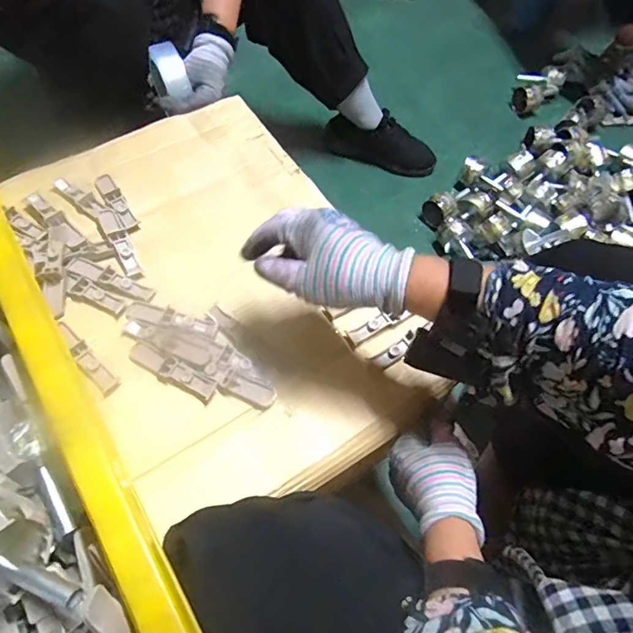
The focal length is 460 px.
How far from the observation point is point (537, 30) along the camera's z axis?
4.473 ft

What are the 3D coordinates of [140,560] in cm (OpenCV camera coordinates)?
(-11.1, 15.3, 29.0)

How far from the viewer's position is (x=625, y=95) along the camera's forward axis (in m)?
1.084

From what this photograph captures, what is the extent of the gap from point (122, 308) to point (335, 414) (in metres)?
0.249

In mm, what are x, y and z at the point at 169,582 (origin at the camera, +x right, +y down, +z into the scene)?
(-93, 168, 291)

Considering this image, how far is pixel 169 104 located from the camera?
63.3 centimetres

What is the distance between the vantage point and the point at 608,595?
313 millimetres

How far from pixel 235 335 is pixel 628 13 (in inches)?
52.05

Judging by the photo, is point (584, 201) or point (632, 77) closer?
point (584, 201)

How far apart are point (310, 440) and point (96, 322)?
251mm

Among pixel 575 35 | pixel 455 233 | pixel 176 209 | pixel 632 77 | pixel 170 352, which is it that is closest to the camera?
pixel 170 352

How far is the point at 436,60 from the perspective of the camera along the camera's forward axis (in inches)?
46.73

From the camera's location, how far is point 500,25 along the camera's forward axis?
1.475m

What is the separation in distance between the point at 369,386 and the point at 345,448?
6.4cm

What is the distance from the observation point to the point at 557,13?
127.8cm

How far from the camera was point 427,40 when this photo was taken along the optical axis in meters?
1.194

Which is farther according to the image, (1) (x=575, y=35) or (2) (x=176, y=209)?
(1) (x=575, y=35)

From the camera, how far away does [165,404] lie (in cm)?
44.2

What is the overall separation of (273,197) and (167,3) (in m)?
0.461

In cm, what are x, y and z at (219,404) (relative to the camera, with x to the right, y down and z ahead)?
(-9.4, 8.6, 44.5)

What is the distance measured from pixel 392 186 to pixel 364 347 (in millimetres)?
618

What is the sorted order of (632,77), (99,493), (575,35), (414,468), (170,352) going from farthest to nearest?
(575,35), (632,77), (170,352), (414,468), (99,493)
